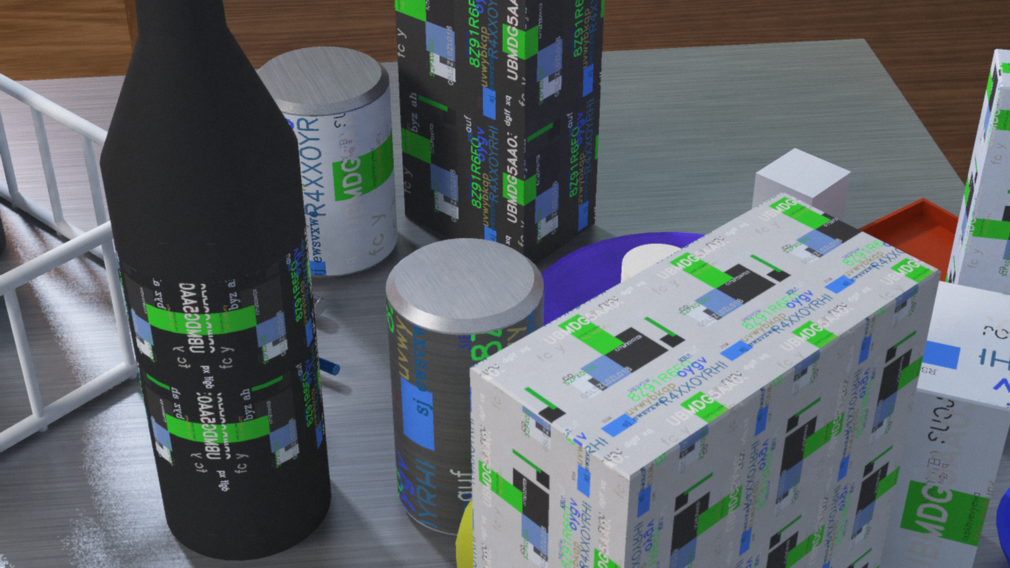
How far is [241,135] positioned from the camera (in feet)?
1.783

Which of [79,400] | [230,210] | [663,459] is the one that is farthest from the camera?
[79,400]

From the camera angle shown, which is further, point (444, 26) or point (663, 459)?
point (444, 26)

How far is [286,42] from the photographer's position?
2866mm

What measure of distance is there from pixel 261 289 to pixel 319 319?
220 mm

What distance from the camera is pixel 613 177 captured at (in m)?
0.910

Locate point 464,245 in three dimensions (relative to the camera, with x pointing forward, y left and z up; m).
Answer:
(0.632, 0.017, 0.016)

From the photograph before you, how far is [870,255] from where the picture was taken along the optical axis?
1.577 ft

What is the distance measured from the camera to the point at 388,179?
0.810 meters

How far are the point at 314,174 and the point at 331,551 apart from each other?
0.713 feet

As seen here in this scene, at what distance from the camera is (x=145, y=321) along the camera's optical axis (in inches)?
22.93

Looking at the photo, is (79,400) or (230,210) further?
(79,400)

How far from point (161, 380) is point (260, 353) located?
0.044m

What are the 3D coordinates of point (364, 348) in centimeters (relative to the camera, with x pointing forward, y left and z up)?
(77.2, 7.3, -3.4)

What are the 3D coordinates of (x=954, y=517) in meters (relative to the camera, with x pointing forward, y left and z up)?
(0.571, -0.174, -0.090)

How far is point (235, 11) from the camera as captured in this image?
298.1 centimetres

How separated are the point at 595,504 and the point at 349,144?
15.72 inches

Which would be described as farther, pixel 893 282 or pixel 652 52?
pixel 652 52

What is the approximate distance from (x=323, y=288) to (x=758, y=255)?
0.382m

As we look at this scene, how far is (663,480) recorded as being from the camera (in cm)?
40.9

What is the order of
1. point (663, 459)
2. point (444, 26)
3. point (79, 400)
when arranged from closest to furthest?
point (663, 459), point (79, 400), point (444, 26)

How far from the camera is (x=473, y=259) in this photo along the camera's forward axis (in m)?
0.624

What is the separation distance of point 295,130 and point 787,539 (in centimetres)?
38.2
